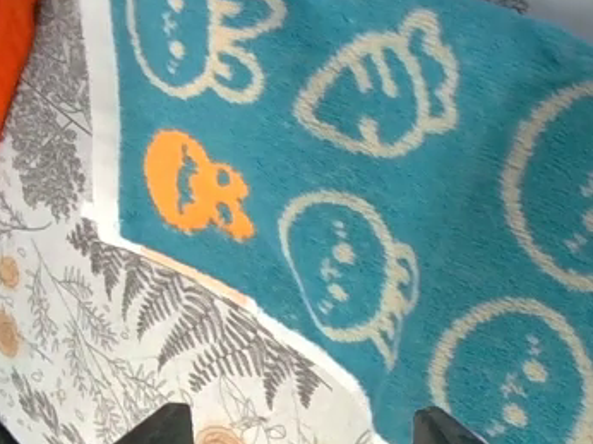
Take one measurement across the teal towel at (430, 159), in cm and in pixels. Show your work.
Real size ~ 12.1 cm
Edges: (355, 381), (483, 3)
Apparent size = sqrt((483 - 355)**2 + (381 - 3)**2) = 399 px
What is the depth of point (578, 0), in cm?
19.9
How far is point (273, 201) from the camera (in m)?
0.255
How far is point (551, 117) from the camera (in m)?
0.181
